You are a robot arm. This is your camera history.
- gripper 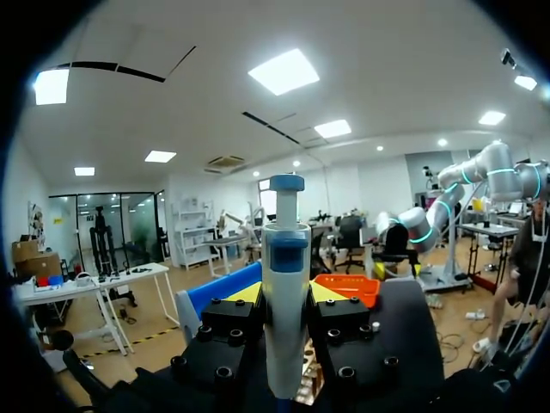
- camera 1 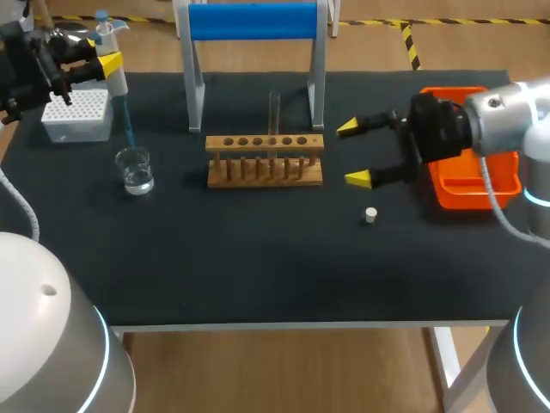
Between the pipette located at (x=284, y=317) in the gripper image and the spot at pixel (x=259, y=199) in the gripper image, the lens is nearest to the pipette located at (x=284, y=317) in the gripper image.
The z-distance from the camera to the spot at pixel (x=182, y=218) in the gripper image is 4.4 m.
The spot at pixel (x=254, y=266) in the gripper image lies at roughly 0.5 m from the camera.
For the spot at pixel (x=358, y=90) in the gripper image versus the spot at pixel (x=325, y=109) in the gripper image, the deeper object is the spot at pixel (x=325, y=109) in the gripper image.
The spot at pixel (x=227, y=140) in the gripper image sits 3.1 m from the camera.
